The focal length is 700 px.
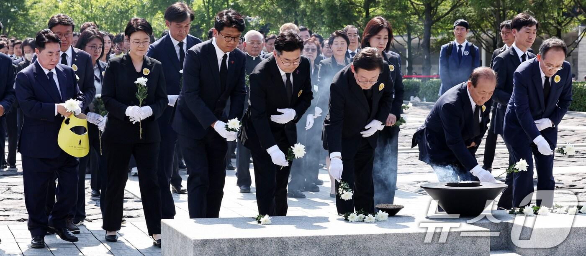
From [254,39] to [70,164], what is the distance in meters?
3.86

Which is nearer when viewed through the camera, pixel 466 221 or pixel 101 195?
pixel 466 221

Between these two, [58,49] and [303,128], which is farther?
[303,128]

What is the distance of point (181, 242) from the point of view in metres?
4.81

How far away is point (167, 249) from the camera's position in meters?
5.25

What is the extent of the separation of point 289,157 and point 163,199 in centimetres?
139

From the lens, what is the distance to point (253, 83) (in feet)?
19.1

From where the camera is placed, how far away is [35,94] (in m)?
6.11

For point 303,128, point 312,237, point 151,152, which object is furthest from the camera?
point 303,128

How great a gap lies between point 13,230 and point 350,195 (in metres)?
3.41

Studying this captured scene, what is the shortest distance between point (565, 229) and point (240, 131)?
279 centimetres

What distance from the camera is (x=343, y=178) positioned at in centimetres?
607

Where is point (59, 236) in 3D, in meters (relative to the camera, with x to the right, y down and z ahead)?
(-2.14, 0.99, 6.40)

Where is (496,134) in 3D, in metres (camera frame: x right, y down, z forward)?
(2.34, 0.07, 8.02)

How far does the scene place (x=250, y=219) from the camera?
5.44m

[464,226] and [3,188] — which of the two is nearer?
[464,226]

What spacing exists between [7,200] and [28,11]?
41989 mm

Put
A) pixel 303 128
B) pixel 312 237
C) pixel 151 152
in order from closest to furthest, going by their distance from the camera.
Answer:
1. pixel 312 237
2. pixel 151 152
3. pixel 303 128

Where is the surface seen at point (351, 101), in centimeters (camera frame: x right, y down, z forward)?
(51, -23, 601)

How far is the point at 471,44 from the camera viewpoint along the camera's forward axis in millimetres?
12133

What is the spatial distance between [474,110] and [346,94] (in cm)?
117

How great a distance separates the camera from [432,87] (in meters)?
31.6

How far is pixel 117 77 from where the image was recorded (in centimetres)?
609
